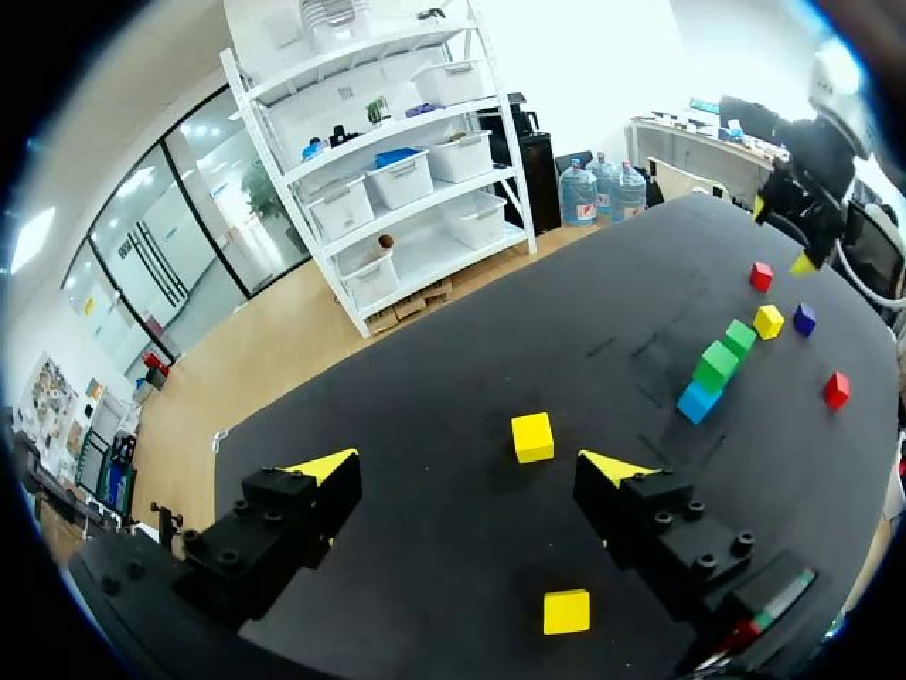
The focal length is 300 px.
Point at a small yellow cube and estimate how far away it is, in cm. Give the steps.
Location: (534, 438)
Endpoints: (514, 441), (552, 435)
Span in the image = sqrt((552 - 514)^2 + (441 - 435)^2) = 38 px
Actual span ≈ 3.0 cm
Depth = focal length * actual span / span in the image = 300 * 3.0 / 38 = 23.7 cm
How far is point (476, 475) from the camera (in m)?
0.239
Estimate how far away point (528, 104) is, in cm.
143.0
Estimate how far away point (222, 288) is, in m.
2.303
